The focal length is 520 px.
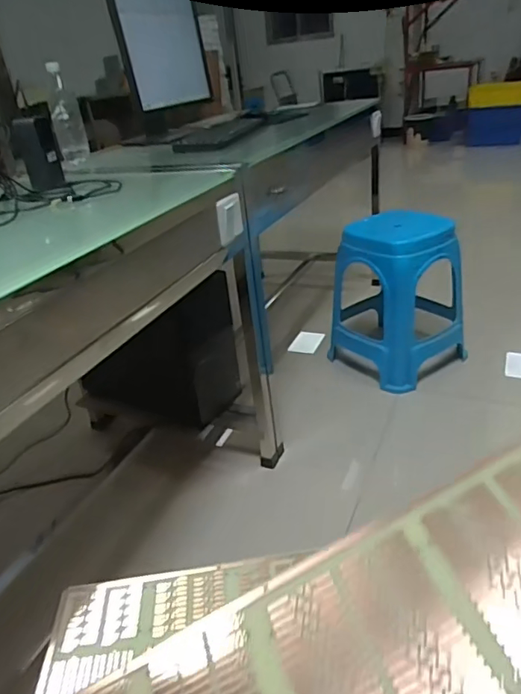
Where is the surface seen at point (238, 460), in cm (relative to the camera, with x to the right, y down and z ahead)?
(-5.8, 30.0, 138.1)

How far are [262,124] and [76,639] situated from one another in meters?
1.53

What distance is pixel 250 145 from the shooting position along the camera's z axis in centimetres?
174.1

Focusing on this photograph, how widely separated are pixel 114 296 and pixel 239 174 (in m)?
0.37

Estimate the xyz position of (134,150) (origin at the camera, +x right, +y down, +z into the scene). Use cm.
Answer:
(-38.2, -59.8, 159.4)

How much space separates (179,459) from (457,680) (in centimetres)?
116.4

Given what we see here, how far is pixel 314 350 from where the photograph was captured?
2.46 meters

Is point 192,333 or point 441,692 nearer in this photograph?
point 441,692

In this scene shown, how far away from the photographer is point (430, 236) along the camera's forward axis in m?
1.51

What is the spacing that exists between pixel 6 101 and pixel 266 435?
104.7 cm

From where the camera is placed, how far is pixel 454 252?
61.24 inches

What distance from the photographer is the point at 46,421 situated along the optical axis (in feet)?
4.80

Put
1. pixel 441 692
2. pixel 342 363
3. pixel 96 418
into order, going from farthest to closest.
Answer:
pixel 342 363, pixel 96 418, pixel 441 692

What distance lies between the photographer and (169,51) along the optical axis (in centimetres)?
150.0

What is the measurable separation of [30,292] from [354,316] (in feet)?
4.52

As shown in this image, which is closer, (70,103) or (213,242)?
(213,242)

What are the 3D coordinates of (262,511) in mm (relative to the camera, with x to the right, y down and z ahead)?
(5, 397, 1265)

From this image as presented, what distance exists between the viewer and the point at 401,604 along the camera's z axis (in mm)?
281

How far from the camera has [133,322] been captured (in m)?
0.80

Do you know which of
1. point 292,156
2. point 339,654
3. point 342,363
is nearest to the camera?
point 339,654

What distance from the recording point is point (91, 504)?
1.20m

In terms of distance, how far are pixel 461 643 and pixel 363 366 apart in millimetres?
1456
